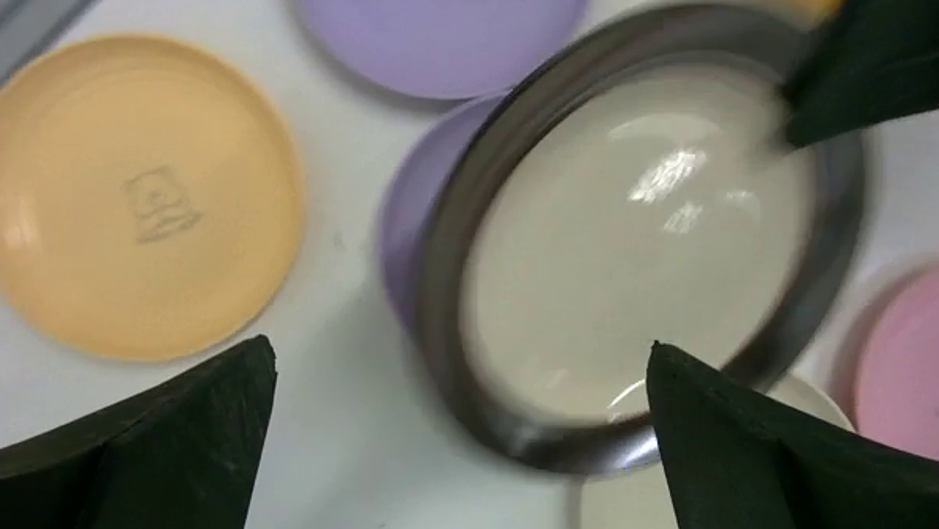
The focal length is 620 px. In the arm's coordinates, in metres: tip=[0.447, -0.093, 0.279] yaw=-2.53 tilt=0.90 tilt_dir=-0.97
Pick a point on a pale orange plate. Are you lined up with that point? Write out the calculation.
Pale orange plate: pixel (143, 178)
Spot straight below the gripper: (469, 336)
Error right in the image ≈ -0.209 m
Error up in the image ≈ 0.092 m
Image right, in the arm's axes = (cos(yaw), sin(yaw)) = (cos(-2.53), sin(-2.53)) = (-0.819, -0.574)
Image up, in the arm's axes = (-sin(yaw), cos(yaw)) = (0.574, -0.819)
Move = error right × image right + error up × image up = -0.209 × (-0.819, -0.574) + 0.092 × (0.574, -0.819) = (0.224, 0.045) m
Target = tip + move = (0.447, -0.093) + (0.224, 0.045) = (0.671, -0.048) m
Distance to move = √(0.224² + 0.045²) = 0.228 m
Lined up (within 0.02 m)? 0.228 ≥ 0.02, so no
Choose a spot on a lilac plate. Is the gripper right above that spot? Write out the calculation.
Lilac plate: pixel (441, 0)
Spot straight below the gripper: (469, 336)
Error right in the image ≈ -0.020 m
Error up in the image ≈ 0.208 m
Image right, in the arm's axes = (cos(yaw), sin(yaw)) = (cos(-2.53), sin(-2.53)) = (-0.819, -0.574)
Image up, in the arm's axes = (-sin(yaw), cos(yaw)) = (0.574, -0.819)
Move = error right × image right + error up × image up = -0.020 × (-0.819, -0.574) + 0.208 × (0.574, -0.819) = (0.136, -0.159) m
Target = tip + move = (0.447, -0.093) + (0.136, -0.159) = (0.583, -0.252) m
Distance to move = √(0.136² + (-0.159)²) = 0.209 m
Lined up (within 0.02 m)? 0.209 ≥ 0.02, so no
